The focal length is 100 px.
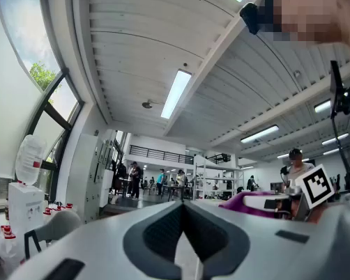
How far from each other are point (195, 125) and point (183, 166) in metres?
2.052

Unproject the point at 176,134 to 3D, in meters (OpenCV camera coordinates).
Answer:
(0.034, -0.182, 3.656)

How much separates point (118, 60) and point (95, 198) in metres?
2.719

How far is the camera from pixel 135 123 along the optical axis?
11.135ft

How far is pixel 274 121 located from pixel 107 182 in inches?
187.88

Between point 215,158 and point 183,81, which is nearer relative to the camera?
point 183,81

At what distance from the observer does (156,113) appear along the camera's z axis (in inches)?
110.11

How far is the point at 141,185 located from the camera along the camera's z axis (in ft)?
13.014

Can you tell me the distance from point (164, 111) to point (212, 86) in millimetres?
1036

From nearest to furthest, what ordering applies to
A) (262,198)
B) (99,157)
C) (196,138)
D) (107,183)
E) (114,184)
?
(262,198)
(99,157)
(107,183)
(114,184)
(196,138)

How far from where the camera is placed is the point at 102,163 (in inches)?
85.22

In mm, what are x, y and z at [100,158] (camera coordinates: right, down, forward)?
(-1656, 392, 2081)

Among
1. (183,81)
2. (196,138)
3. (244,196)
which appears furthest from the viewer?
(196,138)

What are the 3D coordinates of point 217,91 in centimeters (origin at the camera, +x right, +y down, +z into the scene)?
(80.9, -95.3, 187.0)

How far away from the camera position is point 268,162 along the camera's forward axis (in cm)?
366.8

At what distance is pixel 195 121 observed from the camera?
292.2 cm

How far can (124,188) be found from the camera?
11.158 ft

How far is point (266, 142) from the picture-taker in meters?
3.201

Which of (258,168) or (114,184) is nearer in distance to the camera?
(114,184)

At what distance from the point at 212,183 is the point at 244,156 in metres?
2.028

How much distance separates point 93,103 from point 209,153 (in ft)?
14.270

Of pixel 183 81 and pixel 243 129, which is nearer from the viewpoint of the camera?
pixel 183 81

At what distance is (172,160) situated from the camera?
4.428 metres
